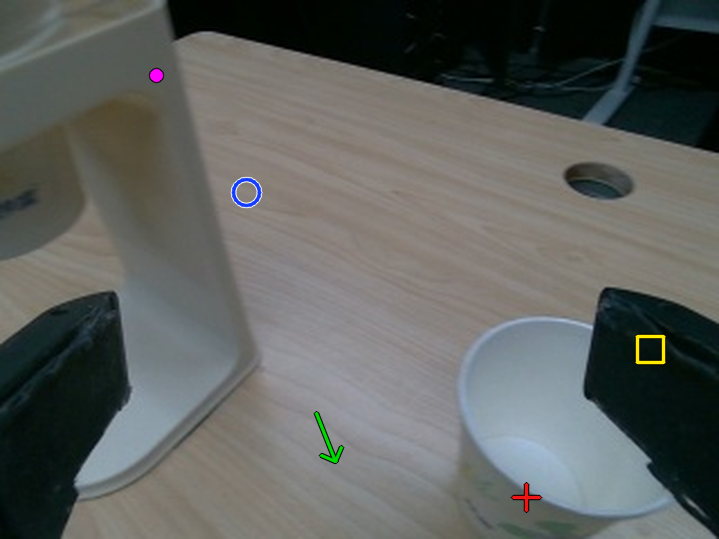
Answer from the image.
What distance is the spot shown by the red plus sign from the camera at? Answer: 160 millimetres
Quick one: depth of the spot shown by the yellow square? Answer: 79 millimetres
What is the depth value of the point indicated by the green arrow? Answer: 235 millimetres
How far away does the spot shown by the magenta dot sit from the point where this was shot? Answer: 150 millimetres
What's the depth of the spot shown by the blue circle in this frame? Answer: 390 millimetres
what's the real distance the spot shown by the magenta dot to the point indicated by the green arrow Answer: 184 millimetres
